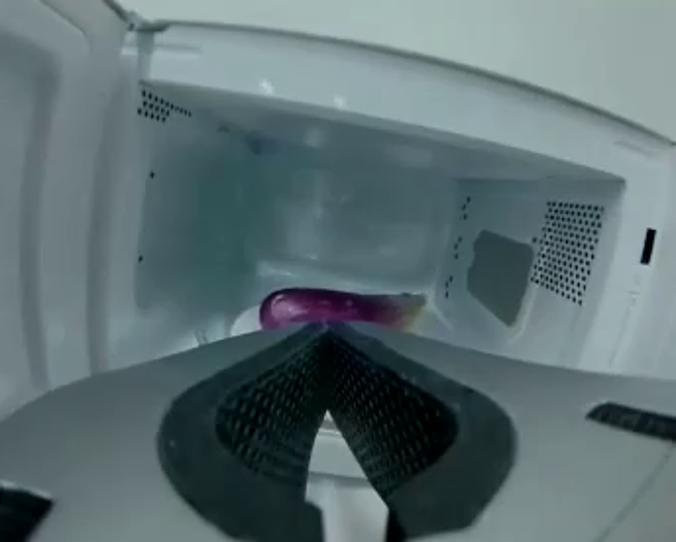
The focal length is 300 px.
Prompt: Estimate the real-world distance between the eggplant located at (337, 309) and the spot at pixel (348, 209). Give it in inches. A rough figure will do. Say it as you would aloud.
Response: eight inches

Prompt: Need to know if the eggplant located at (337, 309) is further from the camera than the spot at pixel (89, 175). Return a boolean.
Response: true

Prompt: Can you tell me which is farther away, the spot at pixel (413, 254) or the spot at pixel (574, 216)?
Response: the spot at pixel (413, 254)

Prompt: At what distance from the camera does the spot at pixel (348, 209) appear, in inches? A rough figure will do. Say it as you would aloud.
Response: fifteen inches

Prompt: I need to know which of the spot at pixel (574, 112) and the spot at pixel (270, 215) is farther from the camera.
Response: the spot at pixel (270, 215)

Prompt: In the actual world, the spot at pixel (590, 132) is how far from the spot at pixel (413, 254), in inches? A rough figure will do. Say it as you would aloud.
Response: twelve inches

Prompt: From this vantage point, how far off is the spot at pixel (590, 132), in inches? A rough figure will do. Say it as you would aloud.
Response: four inches

